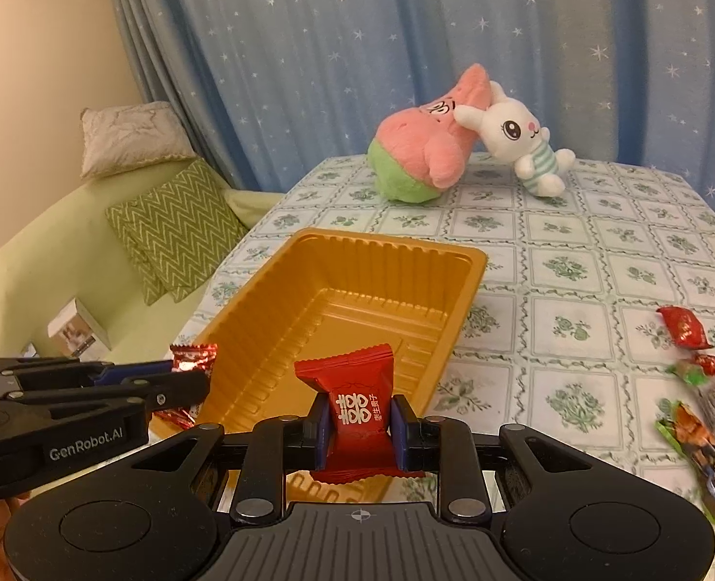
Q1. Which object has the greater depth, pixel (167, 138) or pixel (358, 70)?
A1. pixel (167, 138)

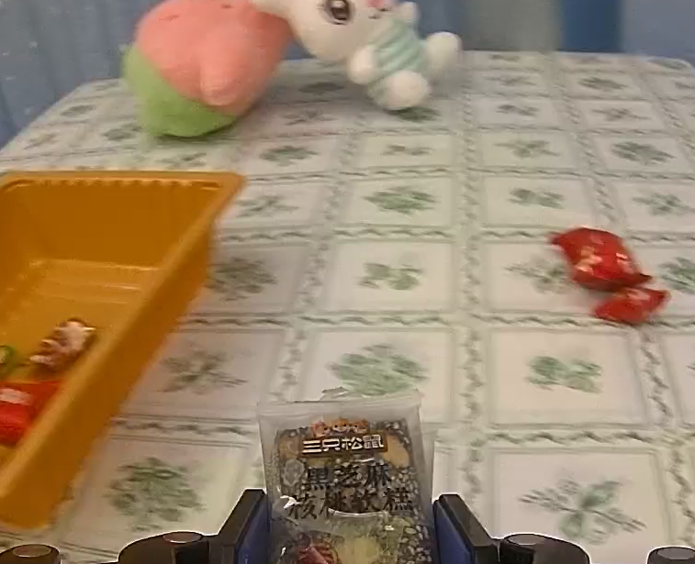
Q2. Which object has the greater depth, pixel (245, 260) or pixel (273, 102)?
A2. pixel (273, 102)

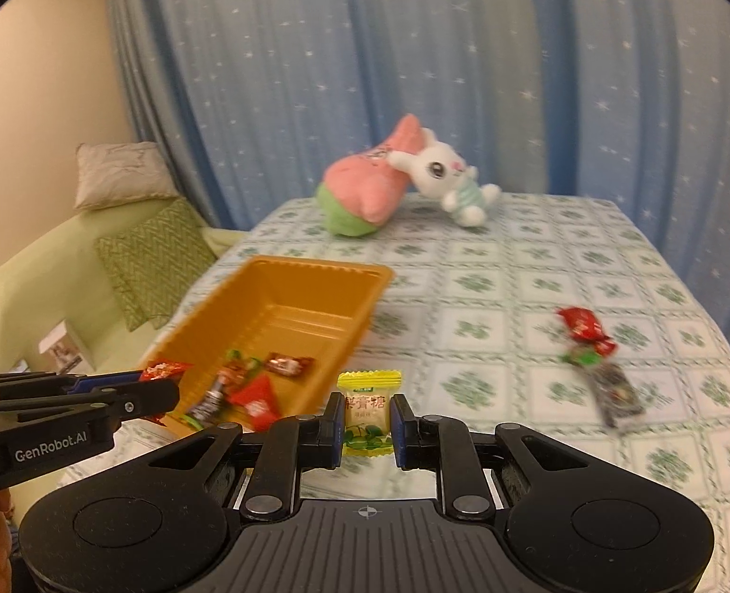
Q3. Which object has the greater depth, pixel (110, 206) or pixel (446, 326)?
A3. pixel (110, 206)

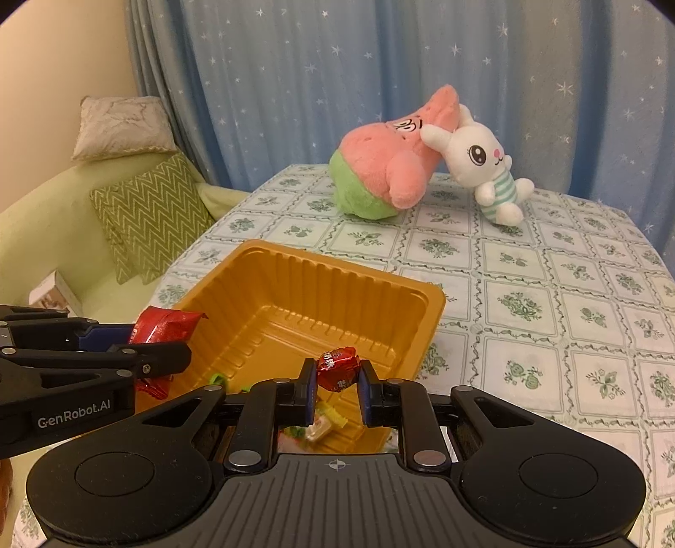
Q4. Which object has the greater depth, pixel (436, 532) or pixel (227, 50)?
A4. pixel (227, 50)

